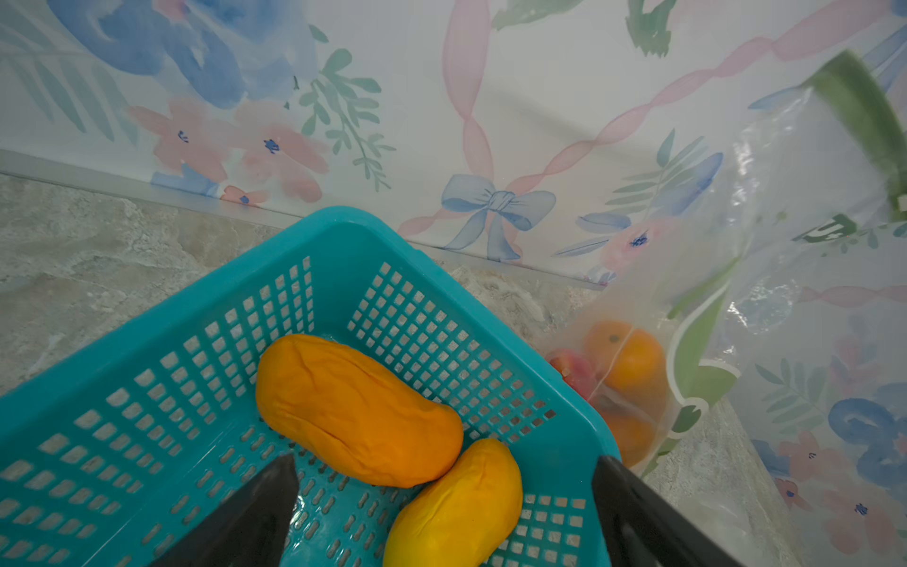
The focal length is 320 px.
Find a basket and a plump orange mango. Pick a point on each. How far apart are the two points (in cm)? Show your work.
Basket: at (137, 435), depth ≈ 15.6 cm
Plump orange mango: at (389, 438), depth ≈ 20.9 cm
Difference in the image plane ≈ 11.7 cm
Depth difference = 20.9 − 15.6 = 5.3 cm
Total distance = √(difference in the image plane² + depth difference²) = √(11.7² + 5.3²) = 12.8 cm
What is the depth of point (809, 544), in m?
0.465
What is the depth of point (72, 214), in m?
0.241
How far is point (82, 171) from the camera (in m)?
0.265
